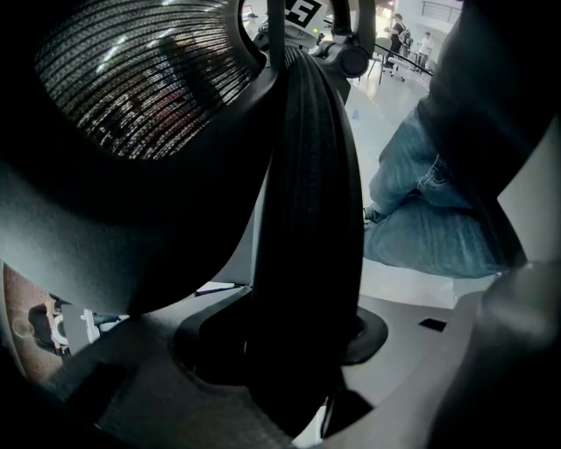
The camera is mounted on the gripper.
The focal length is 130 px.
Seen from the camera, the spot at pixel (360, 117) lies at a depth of 1.34 m.
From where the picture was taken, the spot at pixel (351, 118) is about 1.42 m away.
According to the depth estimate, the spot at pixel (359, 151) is 1.31 m from the camera.
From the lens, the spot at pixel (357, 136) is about 1.35 m away.
